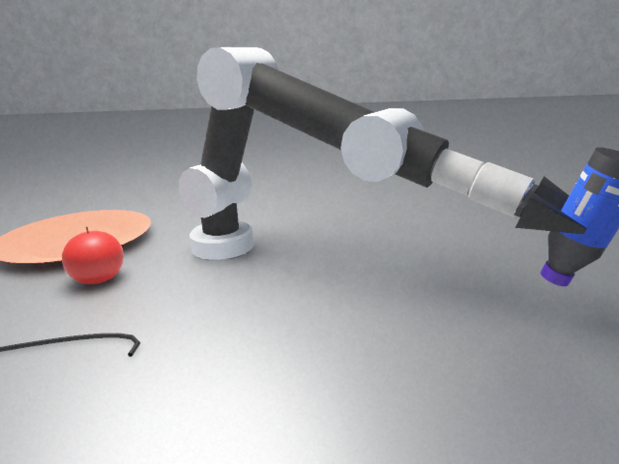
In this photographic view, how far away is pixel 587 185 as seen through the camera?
1.359ft

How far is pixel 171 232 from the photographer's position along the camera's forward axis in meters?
0.805

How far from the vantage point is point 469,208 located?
2.861 feet

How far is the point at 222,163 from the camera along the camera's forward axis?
0.633 metres

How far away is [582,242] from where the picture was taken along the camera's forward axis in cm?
42.6

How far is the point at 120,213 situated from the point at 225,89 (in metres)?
0.430

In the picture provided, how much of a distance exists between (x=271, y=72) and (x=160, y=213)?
473mm

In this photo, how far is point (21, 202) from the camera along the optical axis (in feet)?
3.393

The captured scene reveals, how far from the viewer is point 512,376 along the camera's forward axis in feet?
1.341

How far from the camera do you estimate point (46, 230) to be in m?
0.812

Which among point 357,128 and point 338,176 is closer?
point 357,128

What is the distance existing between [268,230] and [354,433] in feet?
1.594

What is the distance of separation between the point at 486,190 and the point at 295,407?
0.953 ft

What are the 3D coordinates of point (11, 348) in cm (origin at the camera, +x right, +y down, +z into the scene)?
(-32.3, 12.6, 47.5)

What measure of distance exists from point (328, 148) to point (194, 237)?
0.952 meters

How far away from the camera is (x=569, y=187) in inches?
38.83

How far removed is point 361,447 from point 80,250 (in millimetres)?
442

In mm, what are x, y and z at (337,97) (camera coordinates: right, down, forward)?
(34, -167, 542)

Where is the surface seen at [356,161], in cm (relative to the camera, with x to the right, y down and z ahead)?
(5.5, -8.3, 51.8)
